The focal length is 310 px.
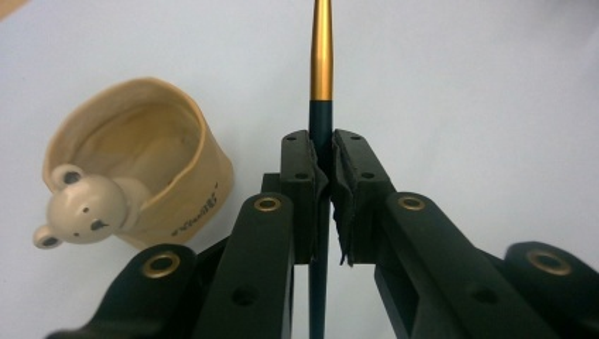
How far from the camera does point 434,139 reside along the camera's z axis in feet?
0.767

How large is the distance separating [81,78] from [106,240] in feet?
0.442

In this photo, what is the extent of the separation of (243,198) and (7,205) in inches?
6.32

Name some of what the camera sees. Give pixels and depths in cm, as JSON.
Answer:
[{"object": "cup", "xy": [140, 163], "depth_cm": 20.9}]

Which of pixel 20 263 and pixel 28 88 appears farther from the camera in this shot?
pixel 28 88

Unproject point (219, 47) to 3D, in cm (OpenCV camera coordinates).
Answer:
(-6.7, -10.3, 25.7)

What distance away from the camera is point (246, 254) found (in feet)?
0.188

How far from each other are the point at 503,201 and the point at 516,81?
0.108 meters

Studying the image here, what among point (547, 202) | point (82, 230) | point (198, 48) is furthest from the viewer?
point (198, 48)

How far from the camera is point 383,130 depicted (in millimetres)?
235

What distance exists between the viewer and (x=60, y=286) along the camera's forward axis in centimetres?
19.3

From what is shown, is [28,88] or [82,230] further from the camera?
[28,88]

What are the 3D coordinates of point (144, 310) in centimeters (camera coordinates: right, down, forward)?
(-2.5, 2.3, 4.9)

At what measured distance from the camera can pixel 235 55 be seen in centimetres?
25.4

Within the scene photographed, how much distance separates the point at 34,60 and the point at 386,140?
0.289m

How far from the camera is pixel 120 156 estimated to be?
195mm

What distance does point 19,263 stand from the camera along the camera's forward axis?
197 millimetres

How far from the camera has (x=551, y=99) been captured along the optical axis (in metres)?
0.248
